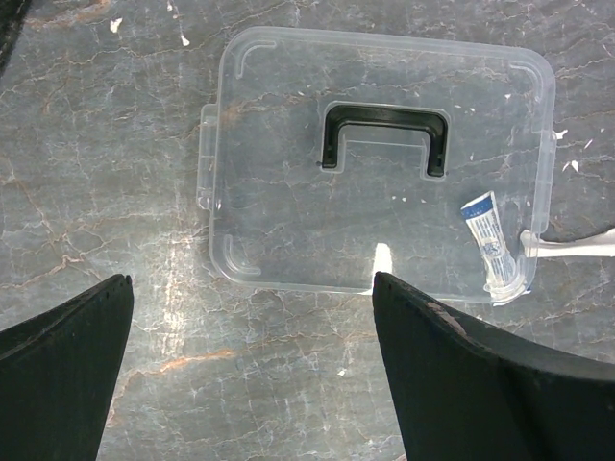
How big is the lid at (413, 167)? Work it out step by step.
Actual span ≈ 24.8 cm
Opposite edges: (200, 152), (551, 177)
Apparent span = √((551 − 200)² + (177 − 152)²) = 352 px
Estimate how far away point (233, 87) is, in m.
0.282
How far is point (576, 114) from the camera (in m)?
0.288
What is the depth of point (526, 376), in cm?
6.5
